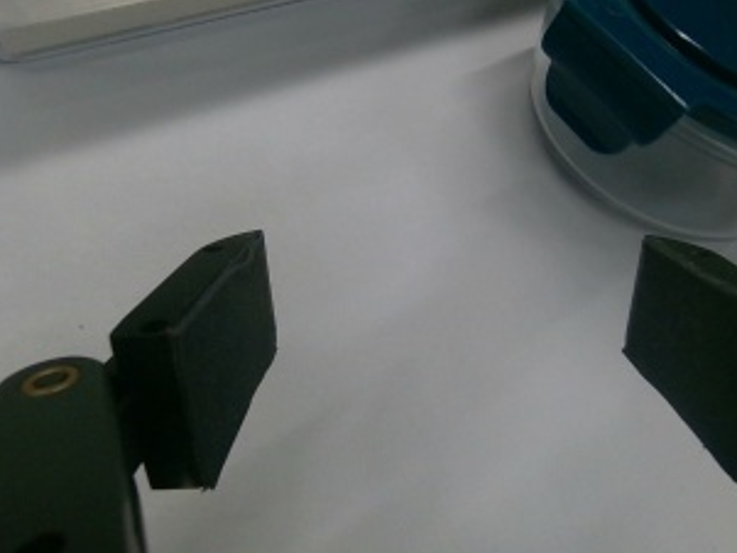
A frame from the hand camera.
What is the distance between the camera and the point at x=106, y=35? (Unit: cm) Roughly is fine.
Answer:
21 cm
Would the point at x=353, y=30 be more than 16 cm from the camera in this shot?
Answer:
yes
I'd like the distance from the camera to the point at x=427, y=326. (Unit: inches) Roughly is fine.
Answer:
7 in
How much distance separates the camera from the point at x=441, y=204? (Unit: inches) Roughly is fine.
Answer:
8 in
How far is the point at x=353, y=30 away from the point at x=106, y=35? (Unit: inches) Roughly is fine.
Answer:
4 in
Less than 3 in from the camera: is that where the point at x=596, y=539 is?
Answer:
no
